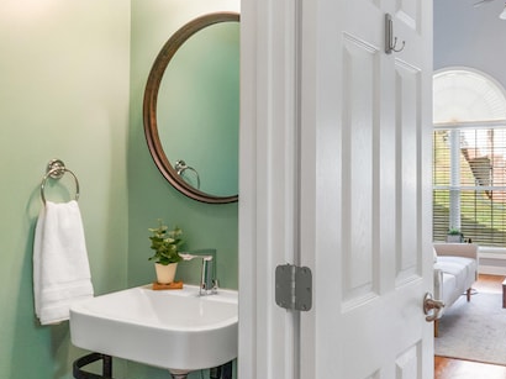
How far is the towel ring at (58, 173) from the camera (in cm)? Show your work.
Endpoints: (50, 160), (77, 200)
True size ≈ 16.7 cm
Size in pixels = √((77 - 50)² + (200 - 160)²) = 48 px
Focal length ≈ 510 px
Depth = focal length · true size / size in pixels = 510 · 16.7 / 48 = 177.4 cm
